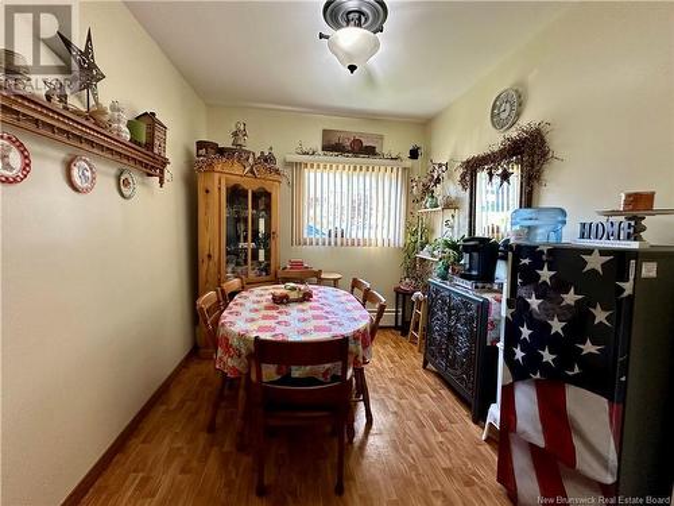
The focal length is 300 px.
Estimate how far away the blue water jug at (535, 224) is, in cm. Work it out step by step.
Edges: (510, 224), (566, 224)
Actual span ≈ 36.4 cm
Span in pixels = 566 − 510 = 56 px
Distance from the camera = focal length × actual span / span in pixels = 300 × 36.4 / 56 = 195.0 cm
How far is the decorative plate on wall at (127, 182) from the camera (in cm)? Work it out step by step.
Edges: (126, 168), (126, 199)
Actual span ≈ 19.5 cm
Span in pixels = 199 − 168 = 31 px
Distance from the camera = focal length × actual span / span in pixels = 300 × 19.5 / 31 = 188.7 cm
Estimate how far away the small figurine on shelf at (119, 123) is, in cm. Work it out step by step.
Edges: (115, 100), (121, 139)
Actual span ≈ 22.3 cm
Span in pixels = √((121 − 115)² + (139 − 100)²) = 39 px
Distance from the camera = focal length × actual span / span in pixels = 300 × 22.3 / 39 = 171.5 cm
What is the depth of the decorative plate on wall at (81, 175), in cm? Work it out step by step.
Edges: (81, 155), (81, 193)
Actual span ≈ 18.9 cm
Span in pixels = 193 − 155 = 38 px
Distance from the camera = focal length × actual span / span in pixels = 300 × 18.9 / 38 = 149.2 cm
